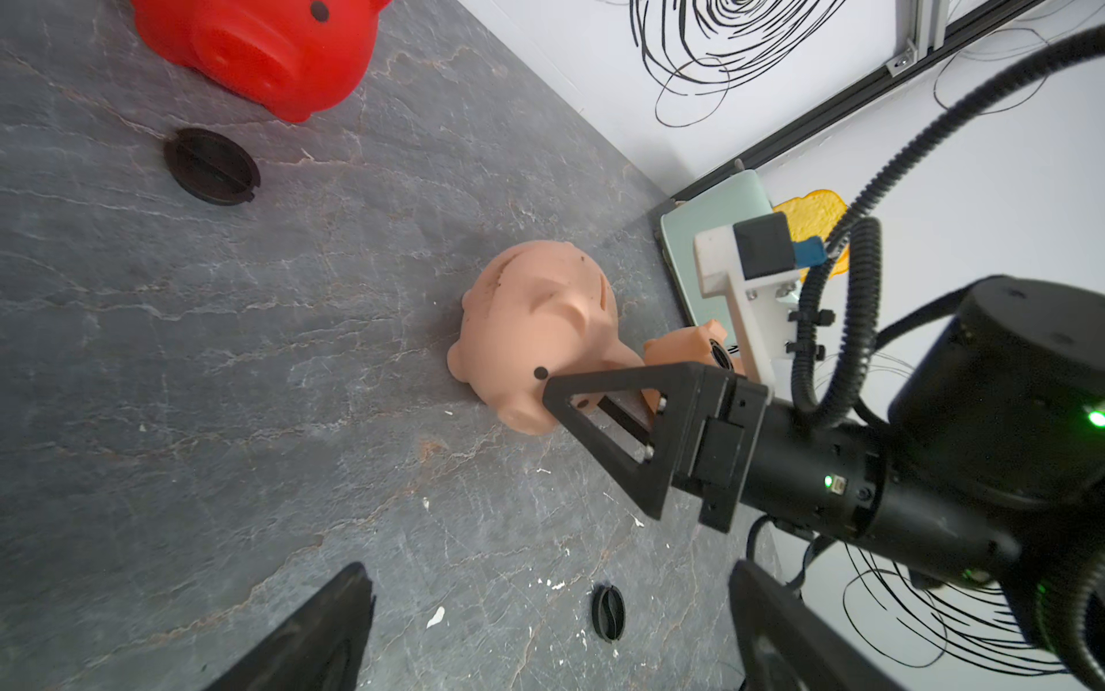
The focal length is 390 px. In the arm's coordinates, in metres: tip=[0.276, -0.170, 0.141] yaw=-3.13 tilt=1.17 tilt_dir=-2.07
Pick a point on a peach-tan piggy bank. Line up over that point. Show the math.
Peach-tan piggy bank: pixel (538, 327)
Spot straight below the gripper: (326, 564)
Error right in the image: about 0.049 m
Error up in the image: about 0.104 m
Image right, in the arm's axes = (cos(yaw), sin(yaw)) = (cos(-3.13), sin(-3.13)) = (-1.000, -0.012)
Image up, in the arm's axes = (-sin(yaw), cos(yaw)) = (0.012, -1.000)
Move = error right * image right + error up * image up = 0.049 * (-1.000, -0.012) + 0.104 * (0.012, -1.000) = (-0.048, -0.105) m
Goal = tip + move = (0.276, -0.170) + (-0.048, -0.105) = (0.228, -0.275) m
Length of the move = sqrt((-0.048)^2 + (-0.105)^2) = 0.115 m
Lined up to begin with (within 0.02 m)? 0.115 >= 0.02, so no
